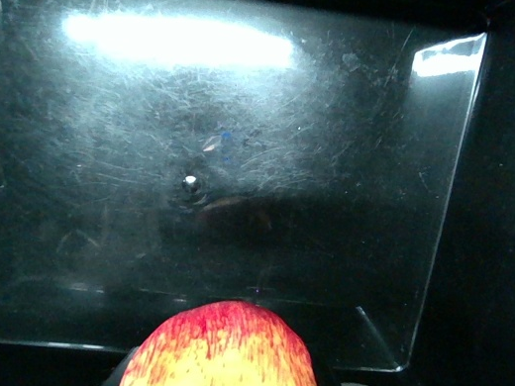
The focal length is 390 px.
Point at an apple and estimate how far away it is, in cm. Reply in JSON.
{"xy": [219, 376], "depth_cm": 10.2}
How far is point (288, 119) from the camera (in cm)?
20.9
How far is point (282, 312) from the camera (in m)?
0.237
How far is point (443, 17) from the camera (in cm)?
20.0
